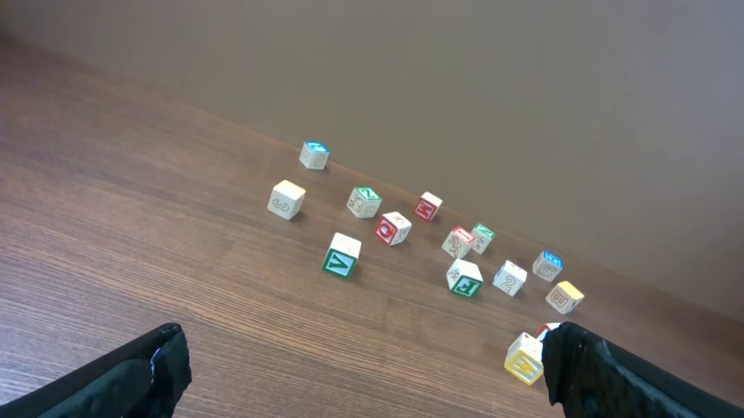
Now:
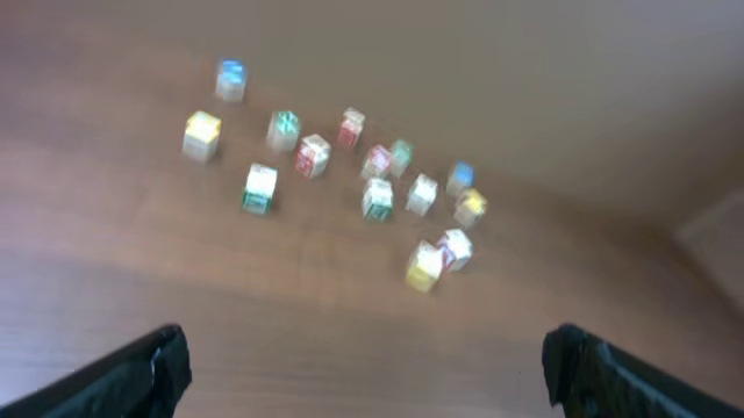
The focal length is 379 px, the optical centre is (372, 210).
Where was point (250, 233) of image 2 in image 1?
[332, 295]
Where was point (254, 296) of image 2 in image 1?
[336, 365]
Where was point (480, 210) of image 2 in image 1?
[578, 295]
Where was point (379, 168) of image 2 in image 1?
[463, 242]
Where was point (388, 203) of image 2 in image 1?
[479, 276]
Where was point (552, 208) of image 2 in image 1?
[656, 303]
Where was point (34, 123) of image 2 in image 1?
[139, 174]
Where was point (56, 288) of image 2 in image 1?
[130, 329]
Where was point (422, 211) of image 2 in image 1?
[512, 290]
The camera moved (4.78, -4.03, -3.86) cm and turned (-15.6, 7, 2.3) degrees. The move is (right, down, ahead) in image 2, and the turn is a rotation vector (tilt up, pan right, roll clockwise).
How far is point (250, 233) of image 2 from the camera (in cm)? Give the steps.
In image 1: (332, 295)
Lens distortion: small
With the camera's turn undone = (332, 295) rotated by (15.6, -7, -2.3) degrees = (287, 193)
Disparity in y = 193 - 233 = -40 px
Pixels from centre = 193 - 210 = -17 px
Depth = (focal length · move down - pixels from centre · move ahead) / disparity = (379 · (-4.03) - (-17) · (-3.86)) / (-40) = (-1527.37 - 65.62) / (-40) = -1592.99 / (-40) = 39.8 cm
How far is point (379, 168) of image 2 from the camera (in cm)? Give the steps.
In image 1: (463, 242)
Lens distortion: small
With the camera's turn undone = (463, 242) rotated by (15.6, -7, -2.3) degrees = (415, 135)
Disparity in x = 415 - 379 = 36 px
Pixels from centre = 415 - 372 = 43 px
Depth = (focal length · move right - pixels from centre · move ahead) / disparity = (379 · 4.78 - 43 · (-3.86)) / 36 = (1811.62 - (-165.98)) / 36 = 1977.6 / 36 = 54.9 cm
